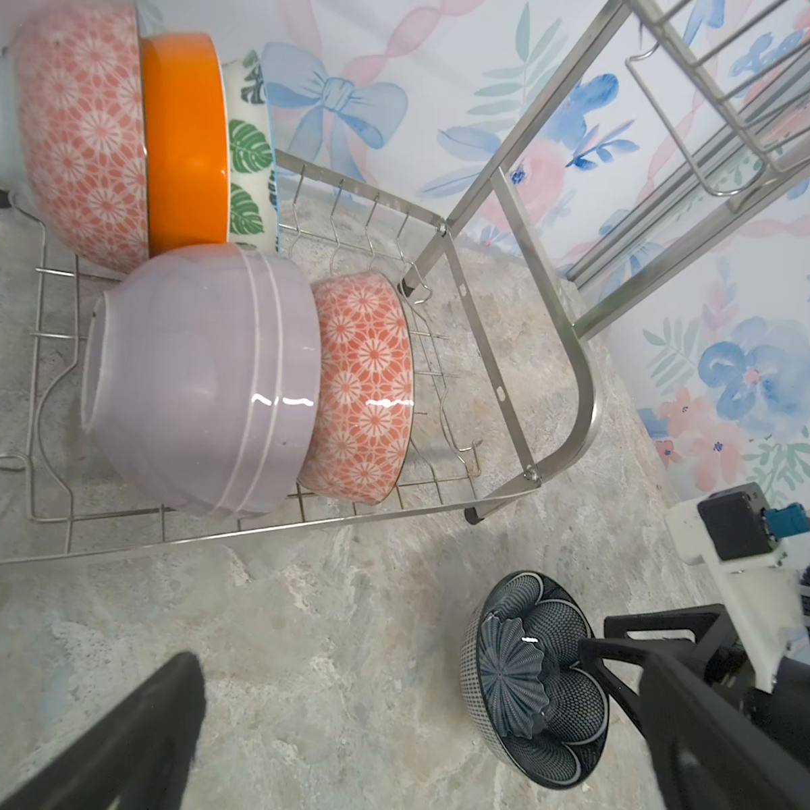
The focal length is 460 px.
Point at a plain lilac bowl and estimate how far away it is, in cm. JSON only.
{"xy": [201, 375], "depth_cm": 15.3}
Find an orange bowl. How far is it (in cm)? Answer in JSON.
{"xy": [187, 156], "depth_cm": 19.7}
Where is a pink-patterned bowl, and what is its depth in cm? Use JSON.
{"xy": [367, 372], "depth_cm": 19.4}
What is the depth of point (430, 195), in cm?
56.2
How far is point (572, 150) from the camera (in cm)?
57.6
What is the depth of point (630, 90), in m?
0.529
